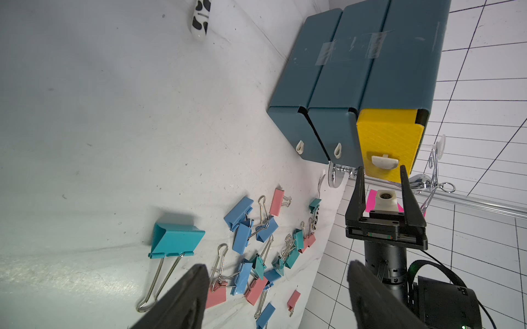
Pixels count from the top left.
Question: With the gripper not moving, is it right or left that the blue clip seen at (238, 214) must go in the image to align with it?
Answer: right

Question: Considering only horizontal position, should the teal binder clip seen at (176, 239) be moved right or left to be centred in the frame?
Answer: right

